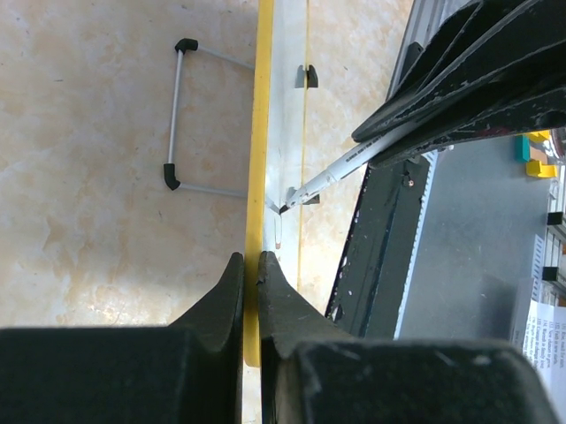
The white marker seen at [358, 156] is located 8 cm from the end effector's fingertips.
